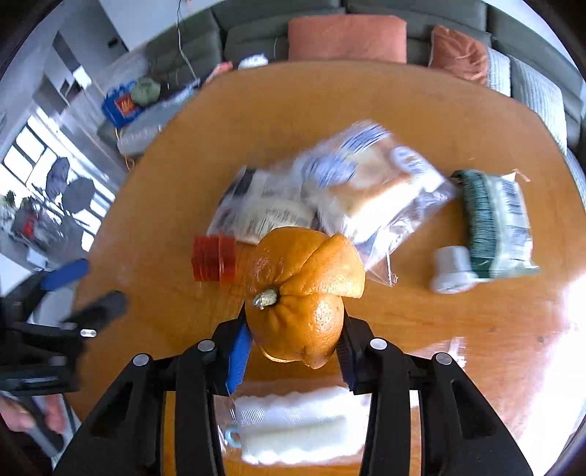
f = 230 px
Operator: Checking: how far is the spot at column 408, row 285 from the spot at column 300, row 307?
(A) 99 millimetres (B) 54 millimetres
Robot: (A) 99 millimetres
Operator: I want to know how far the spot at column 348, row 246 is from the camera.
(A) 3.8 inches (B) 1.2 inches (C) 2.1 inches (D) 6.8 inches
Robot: (A) 3.8 inches
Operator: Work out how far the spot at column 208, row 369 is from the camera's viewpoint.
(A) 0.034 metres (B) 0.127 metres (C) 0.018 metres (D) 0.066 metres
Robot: (D) 0.066 metres
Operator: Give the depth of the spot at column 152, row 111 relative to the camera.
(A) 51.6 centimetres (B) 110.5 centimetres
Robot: (B) 110.5 centimetres
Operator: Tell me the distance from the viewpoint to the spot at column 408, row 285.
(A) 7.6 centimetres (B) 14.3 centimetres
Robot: (B) 14.3 centimetres
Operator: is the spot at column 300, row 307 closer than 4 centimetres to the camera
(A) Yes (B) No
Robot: (B) No
